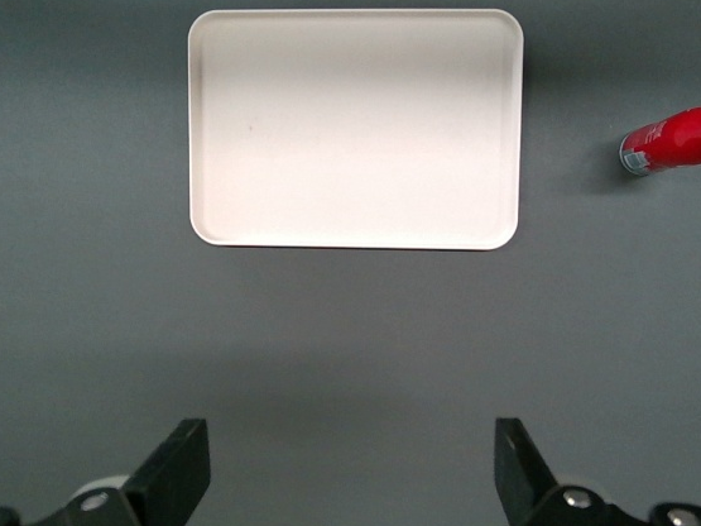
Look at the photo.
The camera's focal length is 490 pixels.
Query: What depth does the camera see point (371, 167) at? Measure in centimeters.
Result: About 55.6cm from the camera.
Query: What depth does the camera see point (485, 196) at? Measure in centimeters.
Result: About 54.5cm from the camera.
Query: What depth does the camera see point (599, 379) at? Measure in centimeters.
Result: About 54.7cm from the camera.
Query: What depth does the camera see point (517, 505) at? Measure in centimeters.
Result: About 10.9cm from the camera.
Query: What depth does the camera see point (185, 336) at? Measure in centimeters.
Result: About 59.0cm from the camera.
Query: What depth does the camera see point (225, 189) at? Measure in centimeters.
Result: About 57.5cm from the camera.
